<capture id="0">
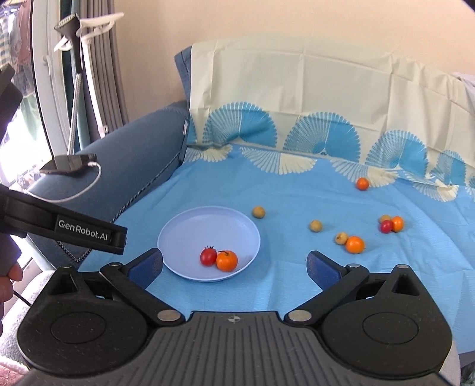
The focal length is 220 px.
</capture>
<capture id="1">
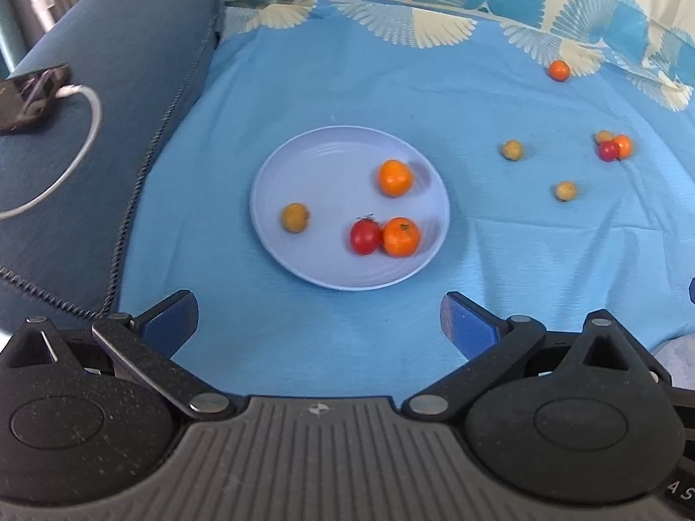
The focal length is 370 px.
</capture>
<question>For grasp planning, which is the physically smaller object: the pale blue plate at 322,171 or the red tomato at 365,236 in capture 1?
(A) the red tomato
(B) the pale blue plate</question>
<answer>A</answer>
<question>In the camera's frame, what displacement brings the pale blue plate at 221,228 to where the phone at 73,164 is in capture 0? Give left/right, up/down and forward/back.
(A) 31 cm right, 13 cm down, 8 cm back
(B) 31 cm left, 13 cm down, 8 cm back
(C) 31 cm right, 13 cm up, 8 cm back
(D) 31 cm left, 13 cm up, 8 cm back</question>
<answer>D</answer>
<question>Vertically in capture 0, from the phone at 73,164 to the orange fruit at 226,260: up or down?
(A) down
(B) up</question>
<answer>A</answer>
